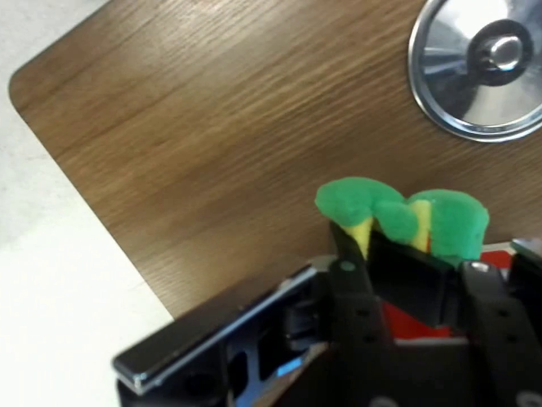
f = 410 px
camera range to point (231,56)	23.5 centimeters.
z offset point (46,345) from point (114,218)	94.1 centimeters.
farthest of point (205,324) and point (140,135)	Point (140,135).
